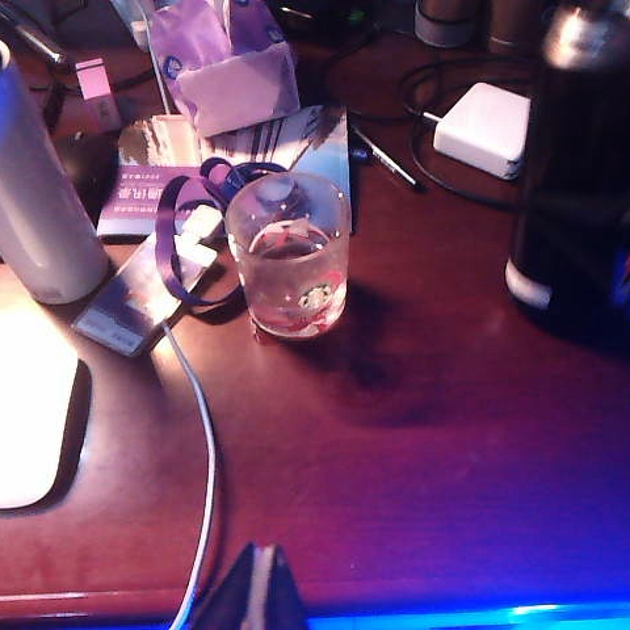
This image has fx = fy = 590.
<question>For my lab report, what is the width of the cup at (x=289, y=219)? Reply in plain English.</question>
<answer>The cup at (x=289, y=219): about 7.2 cm.</answer>
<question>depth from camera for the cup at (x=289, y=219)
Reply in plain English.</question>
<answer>38.1 cm.</answer>
